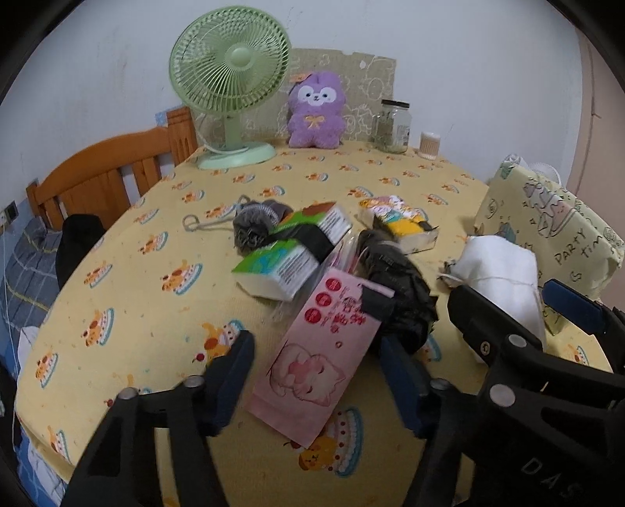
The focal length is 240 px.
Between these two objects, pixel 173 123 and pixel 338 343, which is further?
pixel 173 123

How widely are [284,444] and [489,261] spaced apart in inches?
6.43

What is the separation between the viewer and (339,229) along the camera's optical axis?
0.517 feet

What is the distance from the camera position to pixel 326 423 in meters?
0.102

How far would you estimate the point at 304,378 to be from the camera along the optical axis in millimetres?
107

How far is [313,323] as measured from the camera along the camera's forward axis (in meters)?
0.120

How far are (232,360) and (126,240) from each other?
0.816 feet

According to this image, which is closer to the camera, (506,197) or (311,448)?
(311,448)

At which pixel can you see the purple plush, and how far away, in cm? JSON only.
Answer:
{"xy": [316, 113], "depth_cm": 46.5}

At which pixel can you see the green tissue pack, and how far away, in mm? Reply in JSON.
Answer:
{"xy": [289, 253], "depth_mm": 132}

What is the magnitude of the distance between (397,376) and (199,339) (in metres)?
0.119

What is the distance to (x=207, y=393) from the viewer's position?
0.069 meters

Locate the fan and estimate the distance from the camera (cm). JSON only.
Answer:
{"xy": [230, 77], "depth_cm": 26.7}

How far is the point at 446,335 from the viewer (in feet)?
0.465

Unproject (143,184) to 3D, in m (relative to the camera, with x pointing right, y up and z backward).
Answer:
(-0.544, 0.281, -0.578)

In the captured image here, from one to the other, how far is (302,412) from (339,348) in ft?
0.119

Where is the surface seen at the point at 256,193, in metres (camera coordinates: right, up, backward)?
(-0.079, 0.107, -0.304)

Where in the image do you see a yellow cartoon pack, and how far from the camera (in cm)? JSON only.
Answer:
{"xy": [399, 222], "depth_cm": 20.0}

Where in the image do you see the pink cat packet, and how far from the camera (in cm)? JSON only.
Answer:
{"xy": [320, 362], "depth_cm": 11.0}

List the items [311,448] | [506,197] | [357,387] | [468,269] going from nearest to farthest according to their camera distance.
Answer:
[311,448] → [357,387] → [468,269] → [506,197]

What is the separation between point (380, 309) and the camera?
4.80 inches

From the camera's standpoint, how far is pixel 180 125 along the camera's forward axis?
0.489 metres
